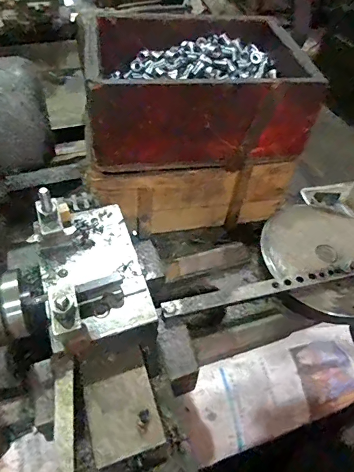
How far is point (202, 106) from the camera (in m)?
0.601
